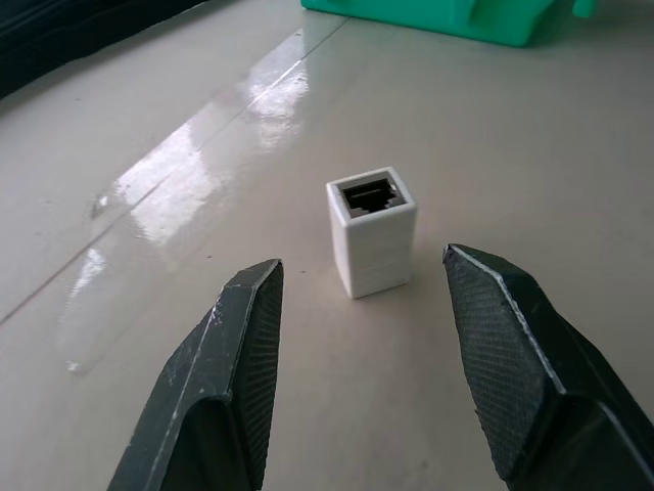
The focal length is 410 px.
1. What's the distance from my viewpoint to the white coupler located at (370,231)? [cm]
The estimated depth of the white coupler located at (370,231) from the camera is 11 centimeters.
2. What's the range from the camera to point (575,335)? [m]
Point (575,335) sits 0.06 meters from the camera.
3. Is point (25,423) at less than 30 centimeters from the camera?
Yes
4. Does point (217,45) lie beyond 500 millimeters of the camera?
No
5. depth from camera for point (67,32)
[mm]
From where the picture was taken, point (67,32) is about 261 millimeters away.
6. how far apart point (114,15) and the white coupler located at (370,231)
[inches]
distance from point (114,15) to the white coupler located at (370,231) is roughly 11 inches
